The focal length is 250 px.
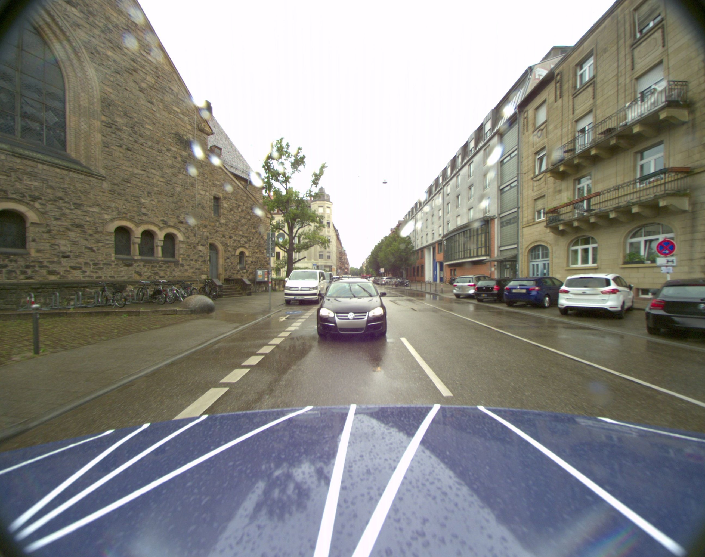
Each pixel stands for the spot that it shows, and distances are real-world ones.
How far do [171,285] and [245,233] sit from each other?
25.0 feet

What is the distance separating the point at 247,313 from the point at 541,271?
69.1ft

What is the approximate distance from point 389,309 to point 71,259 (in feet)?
45.6

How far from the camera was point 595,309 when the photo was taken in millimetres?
8528

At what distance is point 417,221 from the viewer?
5598 cm

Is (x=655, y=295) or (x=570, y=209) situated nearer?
(x=655, y=295)

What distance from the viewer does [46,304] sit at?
967 cm

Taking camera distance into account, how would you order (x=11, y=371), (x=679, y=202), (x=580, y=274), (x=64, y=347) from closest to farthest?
(x=11, y=371) < (x=64, y=347) < (x=679, y=202) < (x=580, y=274)

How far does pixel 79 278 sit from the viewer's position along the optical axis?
417 inches

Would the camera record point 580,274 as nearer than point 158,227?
No

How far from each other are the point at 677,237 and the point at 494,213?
1550cm

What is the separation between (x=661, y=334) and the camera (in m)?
6.47

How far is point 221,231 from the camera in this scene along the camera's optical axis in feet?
58.3

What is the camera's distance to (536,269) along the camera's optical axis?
19789 mm

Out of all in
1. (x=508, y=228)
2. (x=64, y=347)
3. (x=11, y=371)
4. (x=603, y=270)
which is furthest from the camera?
(x=508, y=228)

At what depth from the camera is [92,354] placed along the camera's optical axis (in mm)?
5142

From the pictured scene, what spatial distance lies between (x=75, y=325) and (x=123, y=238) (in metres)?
6.50

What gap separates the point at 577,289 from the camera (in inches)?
352

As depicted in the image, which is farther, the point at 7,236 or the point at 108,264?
the point at 108,264

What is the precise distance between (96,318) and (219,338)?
4963 millimetres

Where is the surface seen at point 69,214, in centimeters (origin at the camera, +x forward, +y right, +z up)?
(1031, -1184, 277)

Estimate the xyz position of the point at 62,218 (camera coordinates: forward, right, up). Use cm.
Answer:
(1012, -1191, 255)

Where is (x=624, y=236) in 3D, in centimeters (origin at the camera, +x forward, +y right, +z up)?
(1268, 1383, 231)
